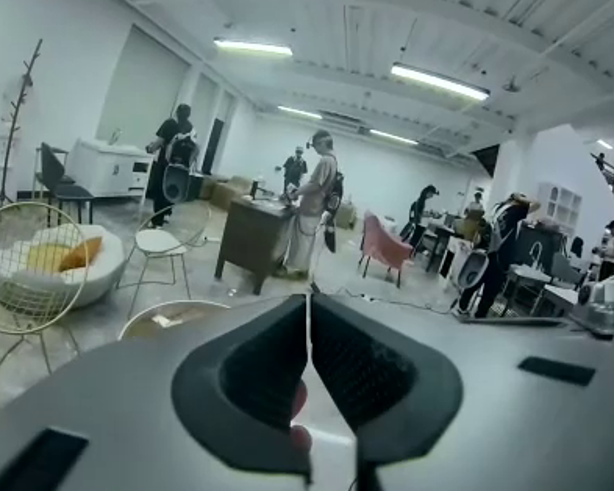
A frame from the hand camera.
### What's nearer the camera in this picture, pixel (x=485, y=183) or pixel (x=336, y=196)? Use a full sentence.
From the camera's viewpoint, the closer of pixel (x=485, y=183) and pixel (x=336, y=196) is pixel (x=336, y=196).

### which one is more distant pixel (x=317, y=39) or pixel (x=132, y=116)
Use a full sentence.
Of pixel (x=317, y=39) and pixel (x=132, y=116), the camera is farther from pixel (x=132, y=116).

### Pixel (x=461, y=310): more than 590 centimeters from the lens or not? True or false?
False

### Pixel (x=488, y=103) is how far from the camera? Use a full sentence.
The photo places pixel (x=488, y=103) at a depth of 264 centimeters.

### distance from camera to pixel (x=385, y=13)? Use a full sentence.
The distance between the lens and pixel (x=385, y=13) is 150 centimeters.

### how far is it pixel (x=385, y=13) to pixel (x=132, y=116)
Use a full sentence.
Measured in 3D, the distance from pixel (x=385, y=13) to pixel (x=132, y=116) is 381 centimeters.

